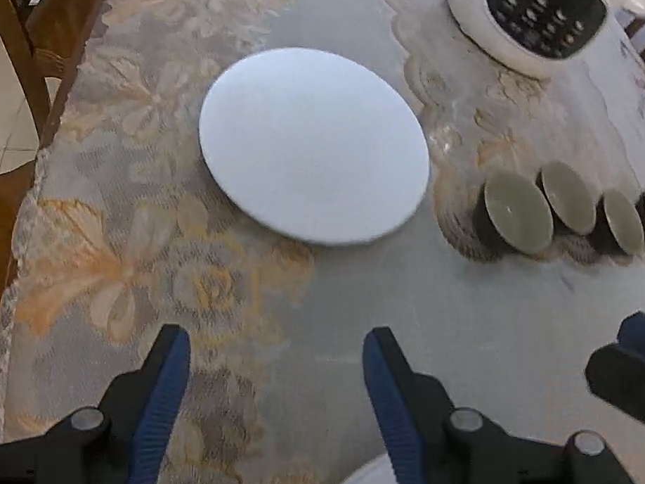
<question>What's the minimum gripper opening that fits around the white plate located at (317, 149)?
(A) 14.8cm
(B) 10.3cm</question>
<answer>(A) 14.8cm</answer>
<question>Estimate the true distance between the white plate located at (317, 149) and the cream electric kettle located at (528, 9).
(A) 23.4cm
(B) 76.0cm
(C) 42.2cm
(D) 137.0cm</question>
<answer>(A) 23.4cm</answer>
